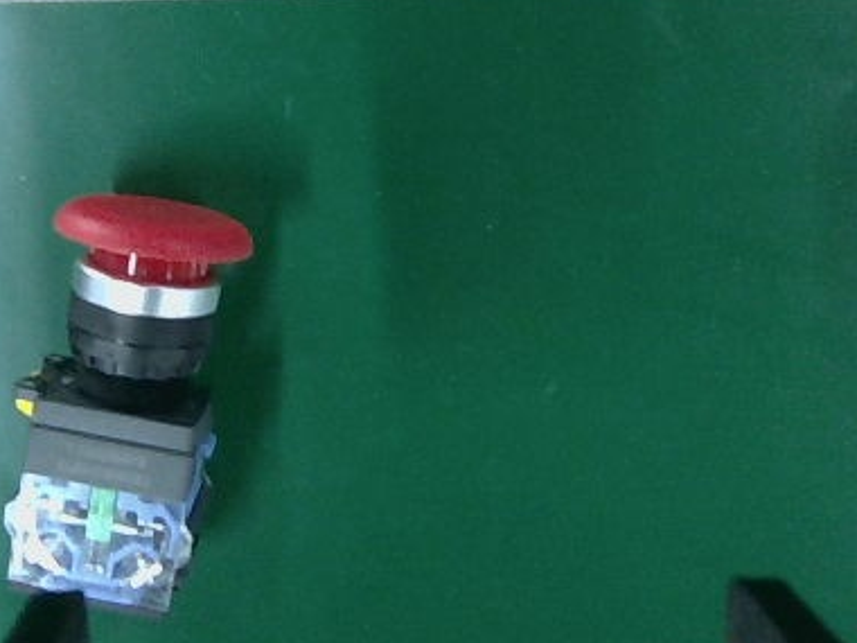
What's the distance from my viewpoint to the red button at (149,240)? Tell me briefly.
About 20 centimetres from the camera.

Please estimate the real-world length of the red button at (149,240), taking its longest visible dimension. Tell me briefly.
Somewhere around 4 centimetres.

